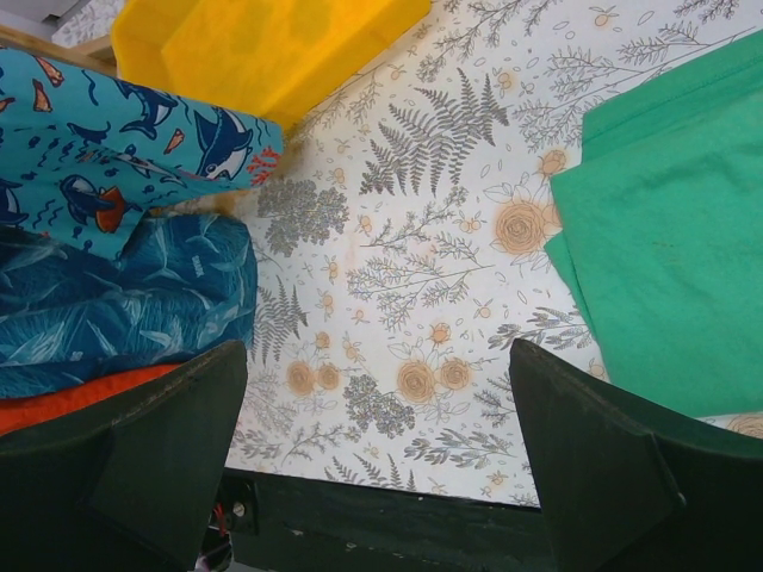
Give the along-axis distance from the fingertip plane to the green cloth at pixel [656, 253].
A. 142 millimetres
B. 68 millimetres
A. 142 millimetres
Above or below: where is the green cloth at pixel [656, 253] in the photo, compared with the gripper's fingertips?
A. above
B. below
A. above
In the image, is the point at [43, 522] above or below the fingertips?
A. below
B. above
A. below
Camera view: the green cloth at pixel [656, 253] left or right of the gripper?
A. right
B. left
A. right
